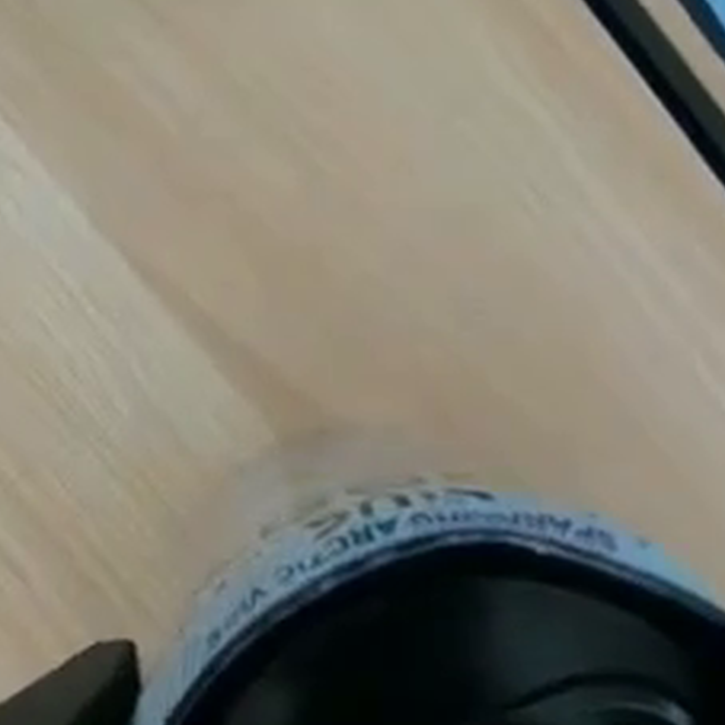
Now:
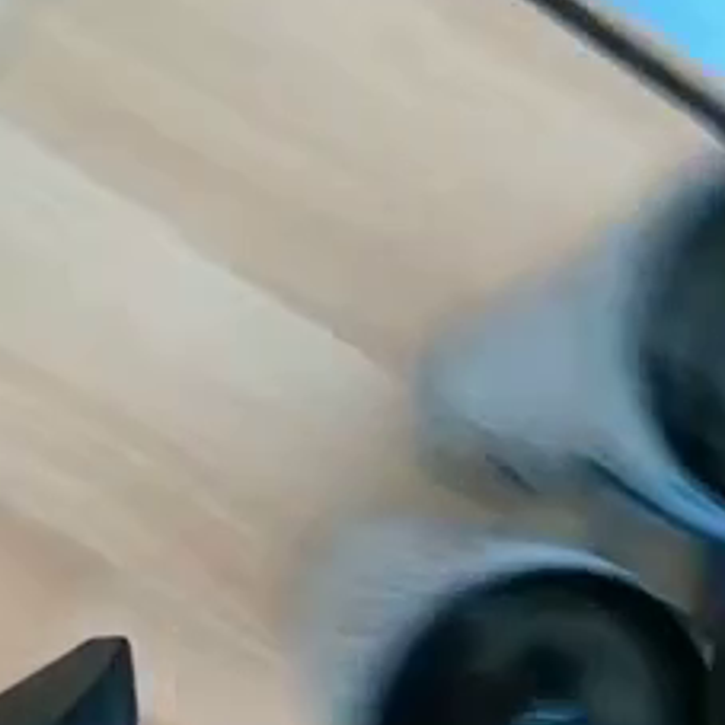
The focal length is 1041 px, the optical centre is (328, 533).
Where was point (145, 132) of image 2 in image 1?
[42, 20]
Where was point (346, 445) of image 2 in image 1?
[182, 494]
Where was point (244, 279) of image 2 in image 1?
[114, 247]
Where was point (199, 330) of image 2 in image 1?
[38, 294]
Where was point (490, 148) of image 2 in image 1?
[480, 176]
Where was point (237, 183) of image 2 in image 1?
[142, 122]
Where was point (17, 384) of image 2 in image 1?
out of view
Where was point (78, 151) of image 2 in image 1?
out of view
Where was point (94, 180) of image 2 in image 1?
out of view
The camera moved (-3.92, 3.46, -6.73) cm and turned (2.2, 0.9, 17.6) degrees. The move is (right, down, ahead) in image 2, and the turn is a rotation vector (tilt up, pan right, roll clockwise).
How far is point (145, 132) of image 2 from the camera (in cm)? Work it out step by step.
Match in image 1: (42, 20)
Lens distortion: small
Without the rotation = (42, 20) rotated by (-2.2, -0.9, -17.6) degrees = (-105, 176)
Shift in x = -105 − 145 = -250 px
Pixels from centre = -105 − 328 = -433 px
Depth = (focal length × move right − pixels from centre × move ahead) ÷ shift = (1041 × (-3.92) − (-433) × (-6.73)) ÷ (-250) = (-4080.72 − 2914.09) ÷ (-250) = -6994.81 ÷ (-250) = 28.0 cm
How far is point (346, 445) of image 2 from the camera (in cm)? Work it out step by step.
Match in image 1: (182, 494)
Lens distortion: small
Without the rotation = (182, 494) rotated by (-2.2, -0.9, -17.6) degrees = (167, 582)
Shift in x = 167 − 346 = -179 px
Pixels from centre = 167 − 328 = -161 px
Depth = (focal length × move right − pixels from centre × move ahead) ÷ shift = (1041 × (-3.92) − (-161) × (-6.73)) ÷ (-179) = (-4080.72 − 1083.53) ÷ (-179) = -5164.25 ÷ (-179) = 28.9 cm
